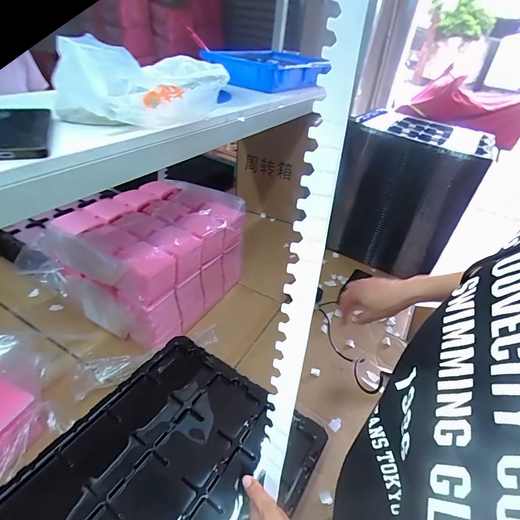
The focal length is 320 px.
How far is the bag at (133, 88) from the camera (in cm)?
46.2
